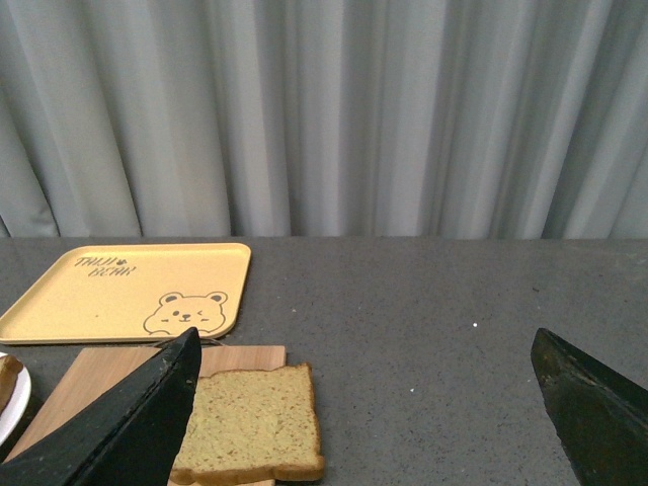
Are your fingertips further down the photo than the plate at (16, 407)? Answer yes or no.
no
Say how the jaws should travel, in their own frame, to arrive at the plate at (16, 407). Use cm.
left by 31, down by 26, forward by 18
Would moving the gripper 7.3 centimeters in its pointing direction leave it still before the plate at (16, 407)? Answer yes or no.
yes
